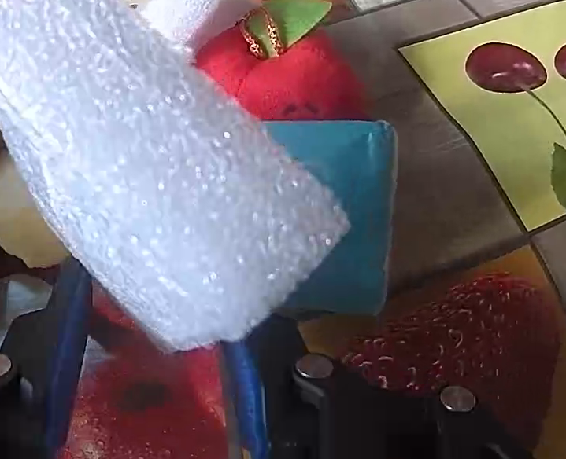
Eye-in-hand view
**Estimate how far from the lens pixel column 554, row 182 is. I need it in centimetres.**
16.0

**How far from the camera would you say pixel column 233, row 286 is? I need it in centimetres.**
8.7

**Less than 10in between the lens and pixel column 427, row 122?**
Yes

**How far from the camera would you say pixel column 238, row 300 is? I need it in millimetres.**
87

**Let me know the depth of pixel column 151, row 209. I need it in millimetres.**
85

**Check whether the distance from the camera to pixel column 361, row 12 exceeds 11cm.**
Yes

